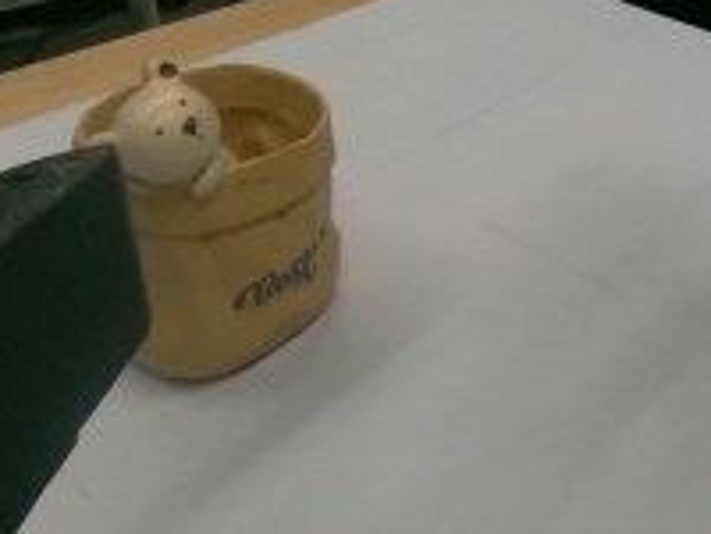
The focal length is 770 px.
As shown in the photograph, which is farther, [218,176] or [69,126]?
[69,126]

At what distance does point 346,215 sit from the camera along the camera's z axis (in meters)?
0.338

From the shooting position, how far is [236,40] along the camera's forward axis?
0.502 meters

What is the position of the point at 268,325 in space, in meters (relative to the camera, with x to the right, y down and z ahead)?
(-0.027, 0.019, 0.262)

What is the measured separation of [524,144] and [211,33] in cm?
23.7

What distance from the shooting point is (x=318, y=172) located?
250 millimetres

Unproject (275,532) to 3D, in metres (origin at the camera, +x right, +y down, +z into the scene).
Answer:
(-0.021, 0.073, 0.225)

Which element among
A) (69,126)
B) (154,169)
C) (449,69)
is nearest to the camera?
(154,169)

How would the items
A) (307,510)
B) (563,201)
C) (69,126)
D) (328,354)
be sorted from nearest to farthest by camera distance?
1. (307,510)
2. (328,354)
3. (563,201)
4. (69,126)

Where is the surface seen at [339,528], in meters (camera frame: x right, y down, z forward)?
(-0.003, 0.073, 0.225)

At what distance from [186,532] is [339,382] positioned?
0.066m

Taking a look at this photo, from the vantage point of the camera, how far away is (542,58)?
1.492ft

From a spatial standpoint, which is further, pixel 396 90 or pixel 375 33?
pixel 375 33

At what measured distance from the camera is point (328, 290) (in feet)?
0.931

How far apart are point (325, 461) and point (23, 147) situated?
0.763 feet

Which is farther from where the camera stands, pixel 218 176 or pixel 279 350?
pixel 279 350

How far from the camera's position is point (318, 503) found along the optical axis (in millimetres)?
231

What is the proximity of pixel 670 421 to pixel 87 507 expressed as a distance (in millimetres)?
179

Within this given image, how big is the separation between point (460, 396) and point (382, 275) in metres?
0.068

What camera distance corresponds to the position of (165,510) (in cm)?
23.3

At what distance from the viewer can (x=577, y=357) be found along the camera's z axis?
10.62 inches

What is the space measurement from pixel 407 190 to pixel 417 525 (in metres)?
0.167

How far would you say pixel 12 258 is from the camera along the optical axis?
7.0 centimetres
